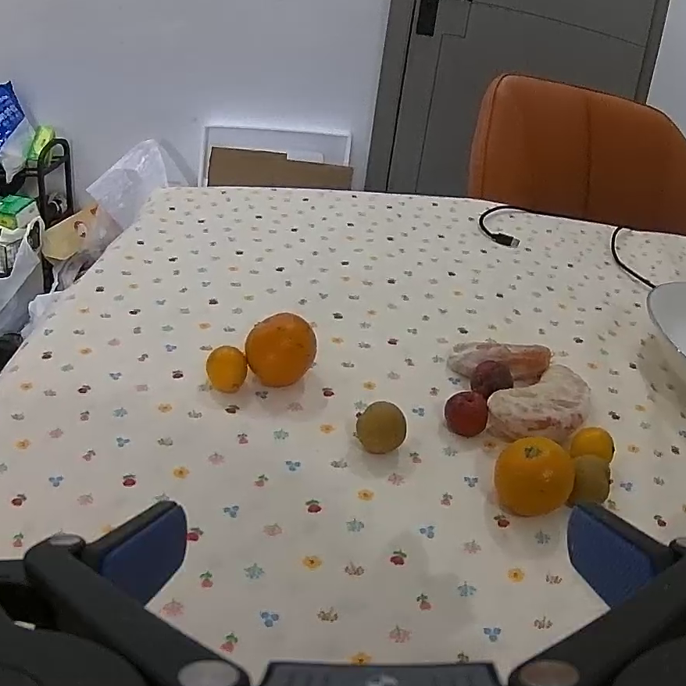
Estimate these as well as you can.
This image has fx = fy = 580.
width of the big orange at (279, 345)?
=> 4cm.
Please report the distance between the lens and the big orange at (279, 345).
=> 32cm.
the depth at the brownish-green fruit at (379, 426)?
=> 29cm.
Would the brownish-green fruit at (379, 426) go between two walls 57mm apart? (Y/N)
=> Y.
